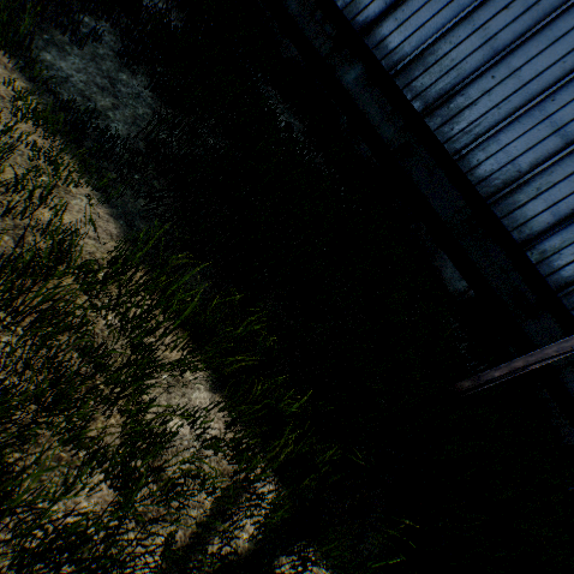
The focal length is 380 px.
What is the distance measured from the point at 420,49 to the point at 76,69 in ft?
29.1

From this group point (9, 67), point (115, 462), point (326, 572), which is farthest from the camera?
point (9, 67)

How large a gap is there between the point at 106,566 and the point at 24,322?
5.08 ft

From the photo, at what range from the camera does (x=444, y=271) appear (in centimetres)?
1045

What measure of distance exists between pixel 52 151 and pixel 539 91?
1084 cm

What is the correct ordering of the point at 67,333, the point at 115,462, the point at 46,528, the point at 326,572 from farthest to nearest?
the point at 326,572
the point at 67,333
the point at 115,462
the point at 46,528

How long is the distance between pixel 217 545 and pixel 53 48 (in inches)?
205

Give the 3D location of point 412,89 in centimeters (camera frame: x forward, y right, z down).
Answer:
(996, 340, -538)

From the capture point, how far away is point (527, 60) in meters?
9.11

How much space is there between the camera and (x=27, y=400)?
2333mm

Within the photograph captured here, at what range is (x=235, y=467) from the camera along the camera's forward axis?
3.25m

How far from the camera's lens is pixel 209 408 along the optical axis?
10.6ft

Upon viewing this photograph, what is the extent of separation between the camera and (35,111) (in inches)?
133

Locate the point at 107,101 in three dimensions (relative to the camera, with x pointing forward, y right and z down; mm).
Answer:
(4419, -2133, -2220)

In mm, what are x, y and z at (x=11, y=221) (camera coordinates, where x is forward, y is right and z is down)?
(2893, -2082, -507)

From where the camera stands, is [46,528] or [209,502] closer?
[46,528]

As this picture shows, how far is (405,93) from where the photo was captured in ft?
32.9

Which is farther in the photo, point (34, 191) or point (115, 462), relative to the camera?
point (34, 191)

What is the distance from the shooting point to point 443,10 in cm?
946

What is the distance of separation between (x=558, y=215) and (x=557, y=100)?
2.84 meters

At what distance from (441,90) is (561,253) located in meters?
5.20

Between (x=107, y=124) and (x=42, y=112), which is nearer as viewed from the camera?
(x=42, y=112)

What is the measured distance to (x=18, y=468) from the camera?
7.39 feet
